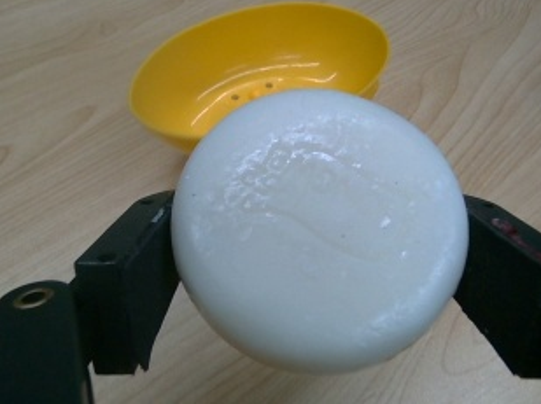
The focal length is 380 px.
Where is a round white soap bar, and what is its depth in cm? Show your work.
Location: (321, 231)
Endpoints: (172, 230), (466, 230)
Apparent span = 466 - 172 = 294 px
True span ≈ 6.0 cm
Distance = focal length * true span / apparent span = 380 * 6.0 / 294 = 7.8 cm
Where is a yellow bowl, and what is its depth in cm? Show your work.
Location: (268, 49)
Endpoints: (132, 105), (382, 30)
Apparent span = sqrt((382 - 132)^2 + (105 - 30)^2) = 261 px
True span ≈ 12.4 cm
Distance = focal length * true span / apparent span = 380 * 12.4 / 261 = 18.1 cm
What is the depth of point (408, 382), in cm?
16.5
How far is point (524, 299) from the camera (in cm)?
6.9
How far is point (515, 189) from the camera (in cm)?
21.7
